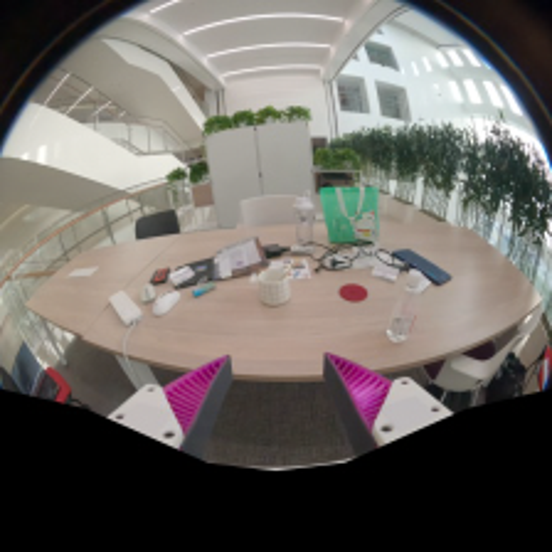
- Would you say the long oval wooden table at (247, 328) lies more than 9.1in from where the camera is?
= Yep
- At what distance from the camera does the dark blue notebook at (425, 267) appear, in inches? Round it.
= 27
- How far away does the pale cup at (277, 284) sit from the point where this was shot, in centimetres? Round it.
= 57
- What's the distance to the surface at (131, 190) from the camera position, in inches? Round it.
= 142
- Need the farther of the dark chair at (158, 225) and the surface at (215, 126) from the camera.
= surface at (215, 126)
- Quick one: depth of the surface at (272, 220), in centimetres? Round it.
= 134
